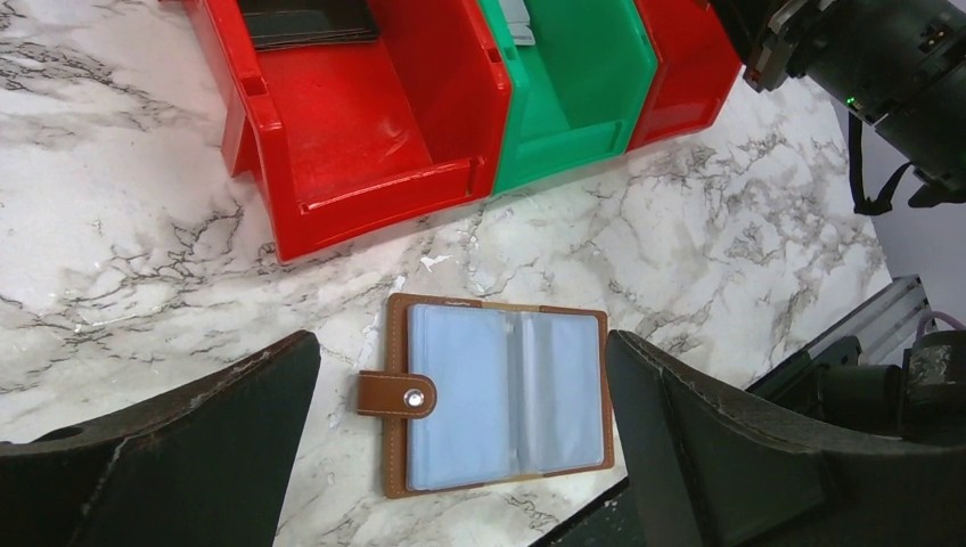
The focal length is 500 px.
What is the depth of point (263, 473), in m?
0.110
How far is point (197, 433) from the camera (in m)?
0.084
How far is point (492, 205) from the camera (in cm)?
31.5
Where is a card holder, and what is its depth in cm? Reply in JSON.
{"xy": [508, 422], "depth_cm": 27.8}
